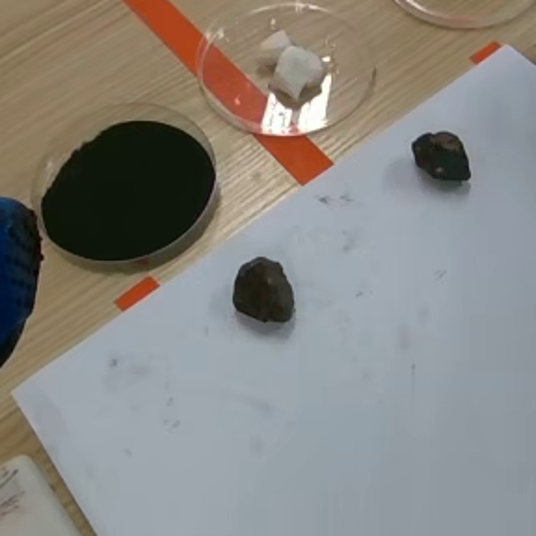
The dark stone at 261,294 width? 0.025 m.
